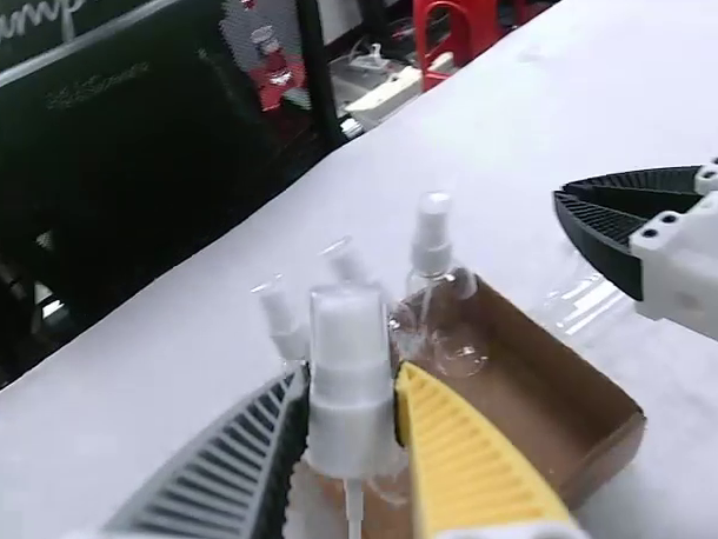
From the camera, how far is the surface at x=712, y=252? The distance from the camera to the surface at x=712, y=252 is 18.4 cm.
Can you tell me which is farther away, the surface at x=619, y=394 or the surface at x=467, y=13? From the camera's viewpoint, the farther of the surface at x=619, y=394 and the surface at x=467, y=13 is the surface at x=467, y=13.
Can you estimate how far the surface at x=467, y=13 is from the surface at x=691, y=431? As the crow flies, the surface at x=691, y=431 to the surface at x=467, y=13 is 150.9 cm.
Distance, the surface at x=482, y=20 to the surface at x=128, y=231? Measured point to point, the surface at x=482, y=20 and the surface at x=128, y=231 are 130.5 cm apart.
